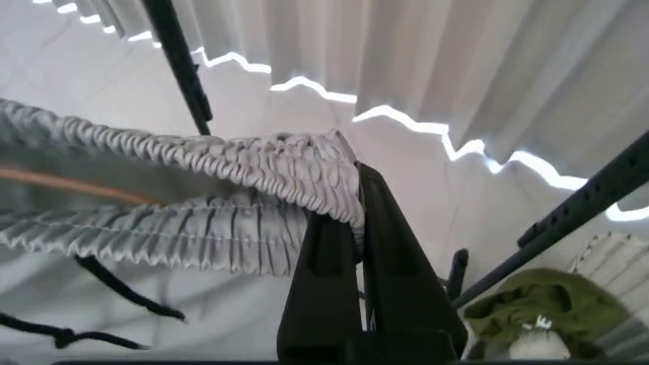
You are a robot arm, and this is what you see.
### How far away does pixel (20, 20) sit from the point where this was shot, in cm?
About 176.4 centimeters

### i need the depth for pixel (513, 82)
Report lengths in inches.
About 40.2 inches

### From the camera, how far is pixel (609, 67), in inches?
About 34.4 inches

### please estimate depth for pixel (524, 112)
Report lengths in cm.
About 106.8 centimeters

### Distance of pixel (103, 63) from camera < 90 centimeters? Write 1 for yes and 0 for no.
0

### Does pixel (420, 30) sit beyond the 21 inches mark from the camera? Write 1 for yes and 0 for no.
1

